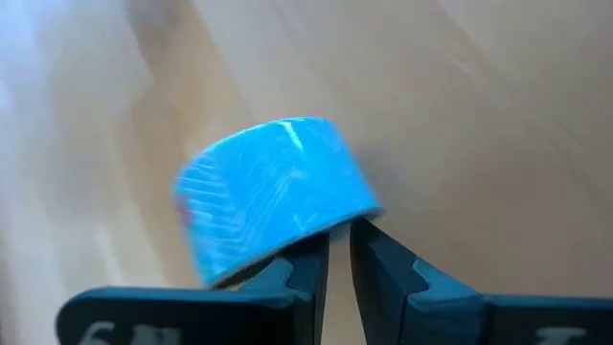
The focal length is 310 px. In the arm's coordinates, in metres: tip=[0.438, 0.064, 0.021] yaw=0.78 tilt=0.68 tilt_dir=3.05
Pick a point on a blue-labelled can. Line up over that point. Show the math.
Blue-labelled can: at (273, 192)
Spot straight below the gripper: (337, 229)
Offset right in the picture ≈ -0.006 m
Offset up in the picture ≈ 0.011 m
Picture right, in the arm's axes = (cos(yaw), sin(yaw)) = (cos(0.78), sin(0.78)) = (0.711, 0.703)
Picture up, in the arm's axes = (-sin(yaw), cos(yaw)) = (-0.703, 0.711)
Move = offset right * picture right + offset up * picture up = -0.006 * (0.711, 0.703) + 0.011 * (-0.703, 0.711) = (-0.012, 0.004) m
Goal = tip + move = (0.438, 0.064) + (-0.012, 0.004) = (0.426, 0.068) m
Distance to move = sqrt((-0.012)^2 + 0.004^2) = 0.013 m
Lined up before moving (within 0.02 m)? 0.013 < 0.02, so yes
